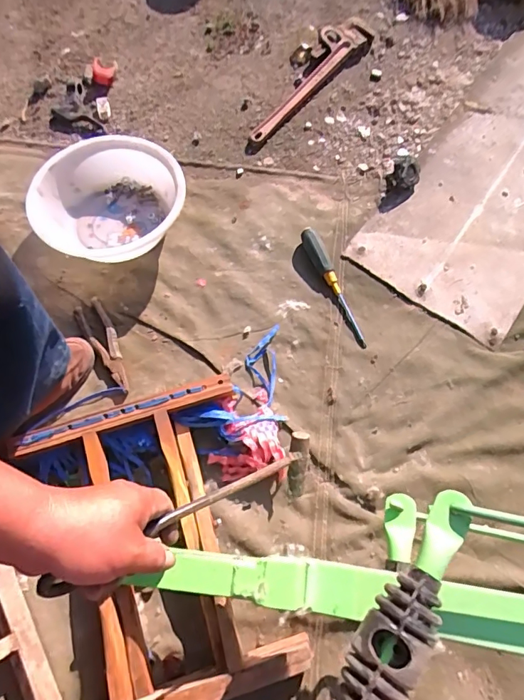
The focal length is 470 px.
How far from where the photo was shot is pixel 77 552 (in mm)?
328

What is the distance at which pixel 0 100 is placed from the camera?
1044 millimetres

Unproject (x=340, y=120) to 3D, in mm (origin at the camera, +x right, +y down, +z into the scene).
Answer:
(154, -450, 913)

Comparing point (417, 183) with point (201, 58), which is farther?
point (201, 58)

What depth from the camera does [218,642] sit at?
57.8 cm

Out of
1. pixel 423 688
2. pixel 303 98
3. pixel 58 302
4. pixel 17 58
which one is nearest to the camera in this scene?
pixel 423 688

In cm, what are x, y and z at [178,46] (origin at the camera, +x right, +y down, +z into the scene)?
(-18.5, -67.0, 102.7)

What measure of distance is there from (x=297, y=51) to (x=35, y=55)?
631 mm

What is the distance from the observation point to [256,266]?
814 mm

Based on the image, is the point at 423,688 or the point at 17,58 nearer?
the point at 423,688

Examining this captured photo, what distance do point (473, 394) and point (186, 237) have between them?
54.9 centimetres

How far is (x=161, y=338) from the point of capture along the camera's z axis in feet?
2.55

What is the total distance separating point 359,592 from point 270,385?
0.35 meters

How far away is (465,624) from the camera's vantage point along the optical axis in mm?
404

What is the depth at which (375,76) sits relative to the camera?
0.93 meters

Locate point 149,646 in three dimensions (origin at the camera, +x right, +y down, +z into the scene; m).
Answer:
(-0.145, 0.382, 0.609)

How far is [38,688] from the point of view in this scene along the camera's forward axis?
577 millimetres

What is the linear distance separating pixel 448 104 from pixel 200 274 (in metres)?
0.59

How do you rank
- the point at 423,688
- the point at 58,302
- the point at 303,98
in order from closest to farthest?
the point at 423,688 < the point at 58,302 < the point at 303,98

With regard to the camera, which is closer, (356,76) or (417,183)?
(417,183)

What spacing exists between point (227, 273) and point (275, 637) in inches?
21.66

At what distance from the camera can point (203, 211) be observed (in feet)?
2.83

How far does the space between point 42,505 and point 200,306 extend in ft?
1.65
